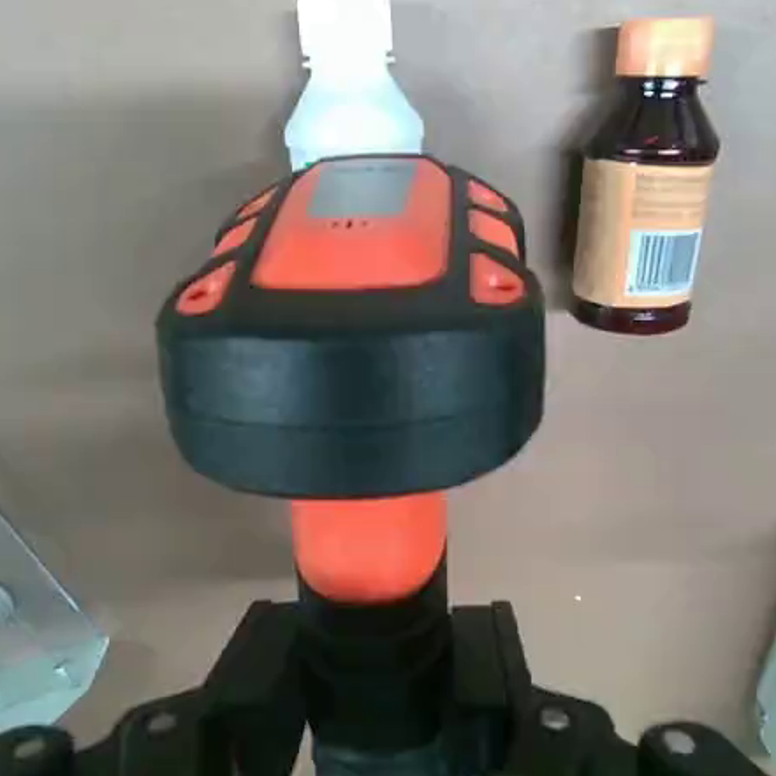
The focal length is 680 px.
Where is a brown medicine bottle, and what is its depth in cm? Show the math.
Position in the image: (651, 155)
Endpoints: (585, 168), (707, 179)
Apparent span = √((707 − 585)² + (179 − 168)²) = 122 px
Physical span ≈ 4.0 cm
Depth = focal length × physical span ÷ apparent span = 680 × 4.0 ÷ 122 = 22.3 cm
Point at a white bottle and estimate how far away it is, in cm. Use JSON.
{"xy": [354, 111], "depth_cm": 20.8}
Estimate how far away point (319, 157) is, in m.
0.21
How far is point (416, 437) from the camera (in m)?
0.09
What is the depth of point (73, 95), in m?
0.24
